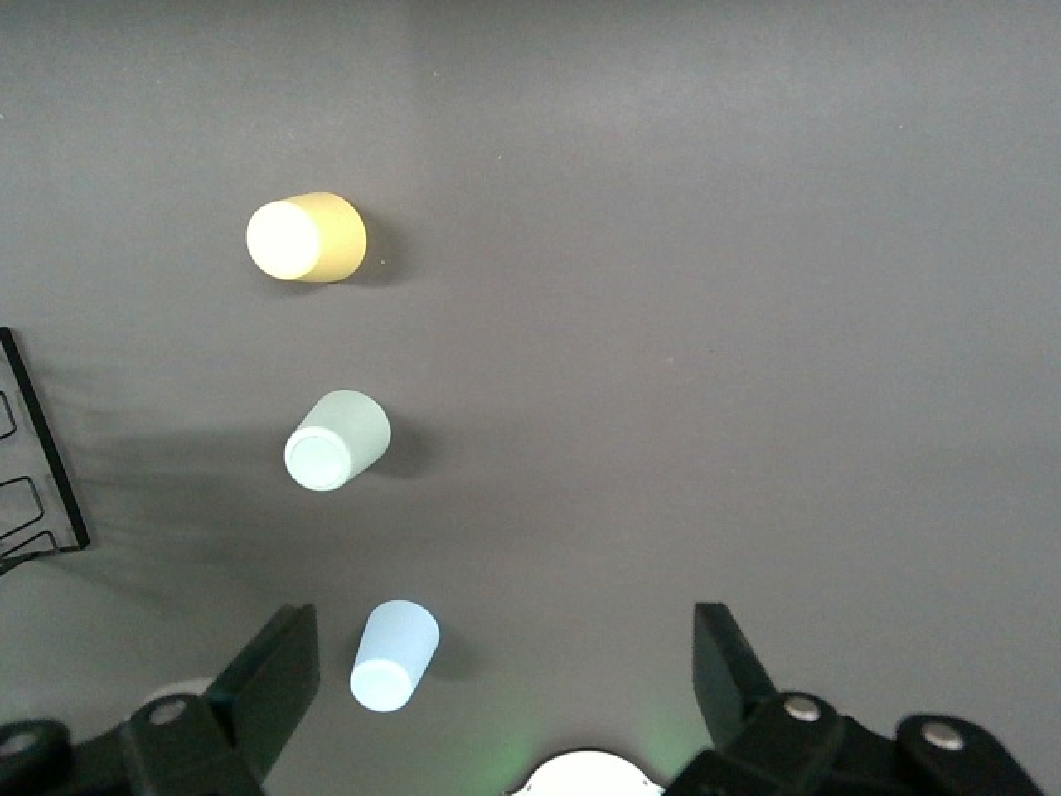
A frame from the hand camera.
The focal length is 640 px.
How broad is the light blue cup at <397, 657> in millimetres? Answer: Best guess: 68 mm.
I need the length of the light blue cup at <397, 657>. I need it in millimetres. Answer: Estimated 104 mm.
